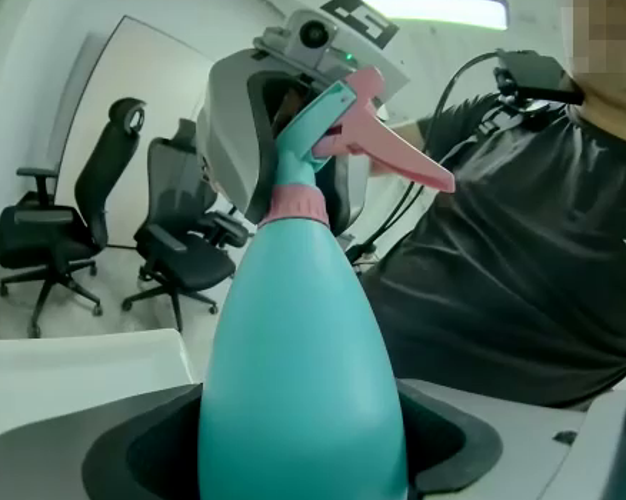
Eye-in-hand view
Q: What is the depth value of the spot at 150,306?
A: Maybe 122.4 centimetres.
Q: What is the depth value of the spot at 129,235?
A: Maybe 152.7 centimetres.
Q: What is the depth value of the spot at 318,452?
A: Maybe 4.2 centimetres.
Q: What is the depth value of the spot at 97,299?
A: Maybe 94.1 centimetres.
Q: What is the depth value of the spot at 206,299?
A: Maybe 143.5 centimetres.
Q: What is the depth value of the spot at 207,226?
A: Maybe 163.6 centimetres.
